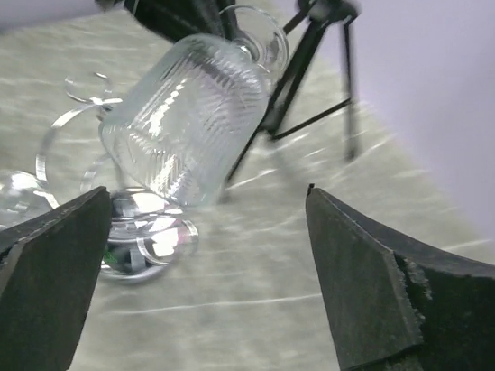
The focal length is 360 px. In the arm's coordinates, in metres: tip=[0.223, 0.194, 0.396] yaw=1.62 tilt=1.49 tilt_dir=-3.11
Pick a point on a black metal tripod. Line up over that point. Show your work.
Black metal tripod: at (325, 5)
Going straight down, the gripper lands at: (175, 333)
Error right in the picture ≈ 0.139 m
Error up in the picture ≈ 0.305 m
Picture right, in the arm's axes = (cos(yaw), sin(yaw)) = (cos(1.62), sin(1.62)) = (-0.049, 0.999)
Picture up, in the arm's axes = (-sin(yaw), cos(yaw)) = (-0.999, -0.049)
Move = error right × picture right + error up × picture up = 0.139 × (-0.049, 0.999) + 0.305 × (-0.999, -0.049) = (-0.312, 0.124) m
Target = tip + move = (0.223, 0.194) + (-0.312, 0.124) = (-0.089, 0.318) m
Length of the move = √((-0.312)² + 0.124²) = 0.336 m
Lined up before the move (within 0.02 m)? 0.336 ≥ 0.02, so no
